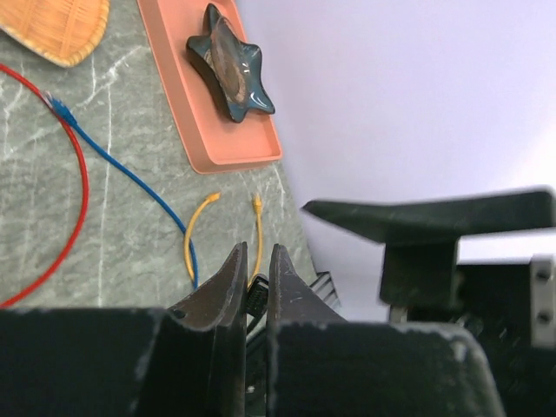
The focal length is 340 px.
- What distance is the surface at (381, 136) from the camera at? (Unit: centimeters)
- 69.8 centimeters
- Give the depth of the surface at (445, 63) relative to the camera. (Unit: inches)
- 24.3 inches
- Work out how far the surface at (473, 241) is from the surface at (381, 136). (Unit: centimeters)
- 27.1 centimeters
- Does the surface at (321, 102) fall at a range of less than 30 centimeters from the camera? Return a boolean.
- false
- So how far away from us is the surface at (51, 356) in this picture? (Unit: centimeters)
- 3.1 centimeters
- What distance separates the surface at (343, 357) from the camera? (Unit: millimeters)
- 31 millimeters
